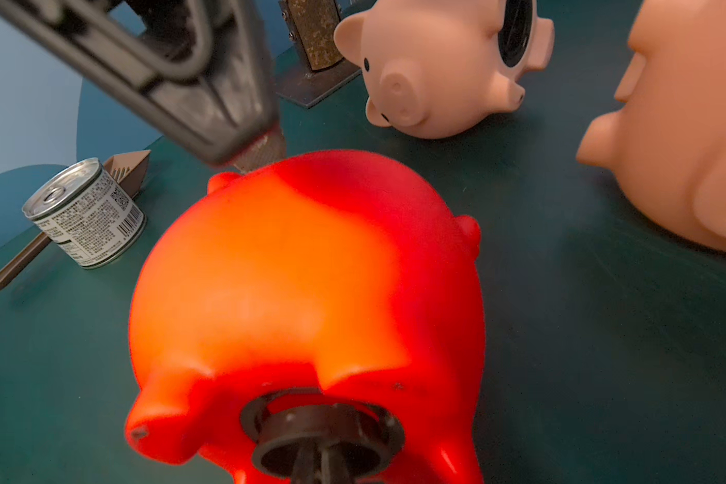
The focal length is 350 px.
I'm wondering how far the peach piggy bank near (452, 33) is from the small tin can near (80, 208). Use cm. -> 30.7 cm
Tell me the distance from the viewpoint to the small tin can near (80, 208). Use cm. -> 29.8 cm
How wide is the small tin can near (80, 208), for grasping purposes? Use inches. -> 3.8 in
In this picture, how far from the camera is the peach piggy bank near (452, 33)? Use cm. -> 20.2 cm
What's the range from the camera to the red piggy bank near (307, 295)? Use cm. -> 7.8 cm
